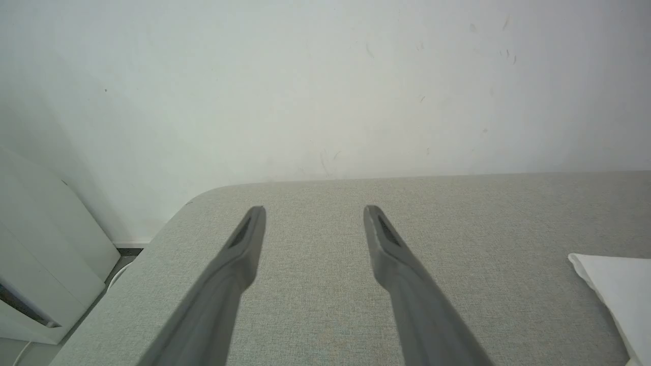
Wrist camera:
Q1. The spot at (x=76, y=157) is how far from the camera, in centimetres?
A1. 73.0

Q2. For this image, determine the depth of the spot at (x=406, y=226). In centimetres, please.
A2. 34.7

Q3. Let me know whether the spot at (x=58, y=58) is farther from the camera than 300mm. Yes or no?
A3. yes

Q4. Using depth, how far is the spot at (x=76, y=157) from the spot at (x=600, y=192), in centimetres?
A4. 125.0

